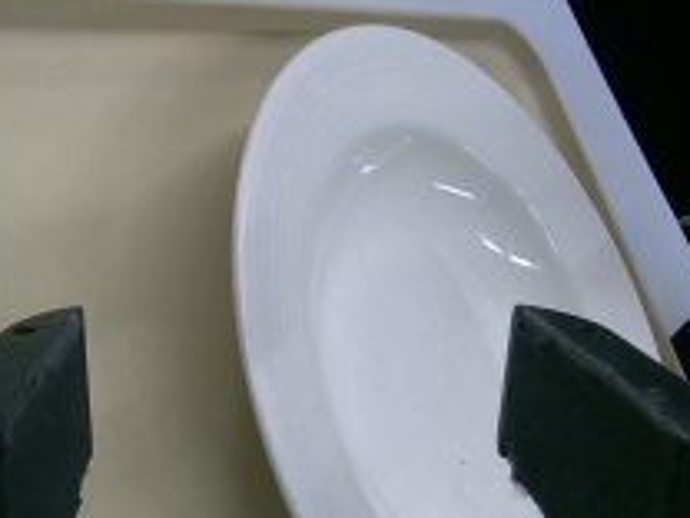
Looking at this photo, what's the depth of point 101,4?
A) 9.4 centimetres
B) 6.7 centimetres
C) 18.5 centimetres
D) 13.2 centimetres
C
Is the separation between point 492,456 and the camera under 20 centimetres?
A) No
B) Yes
A
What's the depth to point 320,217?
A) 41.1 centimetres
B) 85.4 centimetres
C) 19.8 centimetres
C
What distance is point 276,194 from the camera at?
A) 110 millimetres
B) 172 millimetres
B
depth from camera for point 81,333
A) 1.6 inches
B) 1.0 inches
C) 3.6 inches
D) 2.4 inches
C
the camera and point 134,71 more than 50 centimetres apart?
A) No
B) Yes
A
